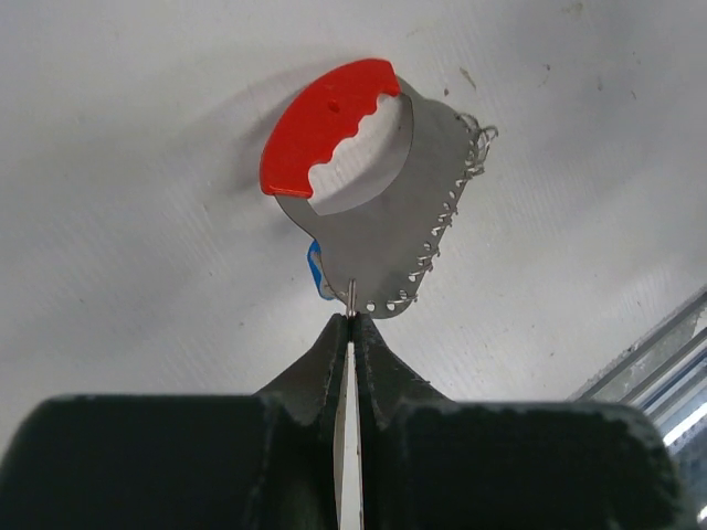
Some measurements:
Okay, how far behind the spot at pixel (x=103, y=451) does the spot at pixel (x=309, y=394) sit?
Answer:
4.8 centimetres
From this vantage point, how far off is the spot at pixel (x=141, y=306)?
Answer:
21.3 centimetres
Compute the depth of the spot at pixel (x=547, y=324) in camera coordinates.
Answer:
29.6 centimetres
